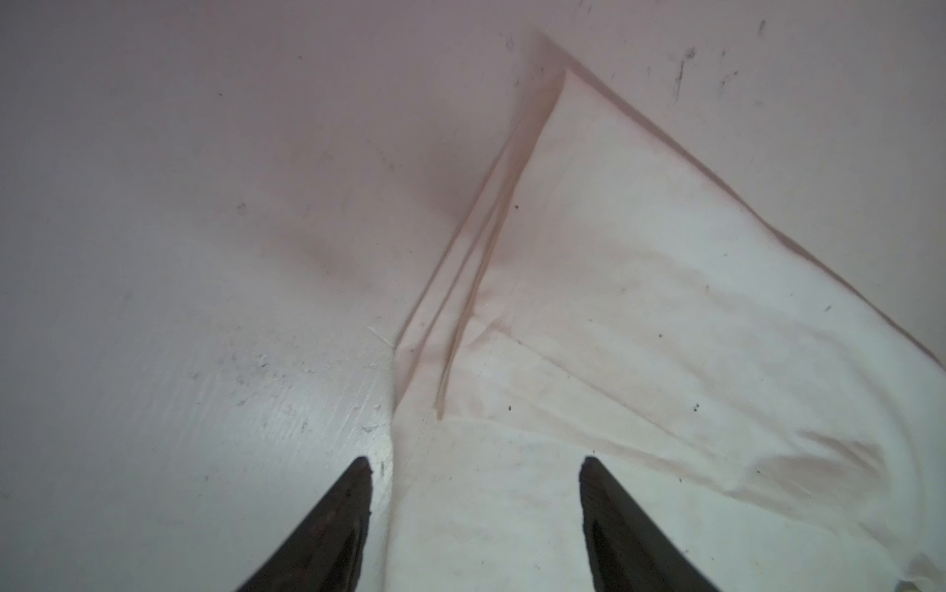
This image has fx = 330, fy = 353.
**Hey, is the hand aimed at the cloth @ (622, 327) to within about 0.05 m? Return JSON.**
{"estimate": false}

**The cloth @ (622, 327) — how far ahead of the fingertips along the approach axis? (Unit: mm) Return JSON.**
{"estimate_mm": 82}

